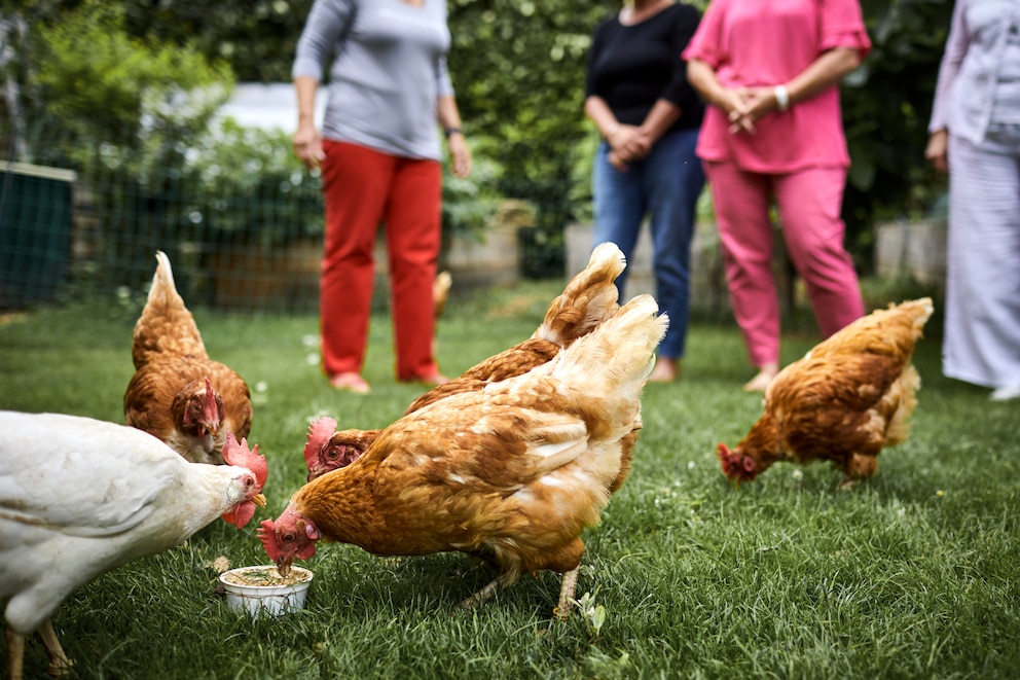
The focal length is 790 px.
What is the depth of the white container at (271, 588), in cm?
181.4
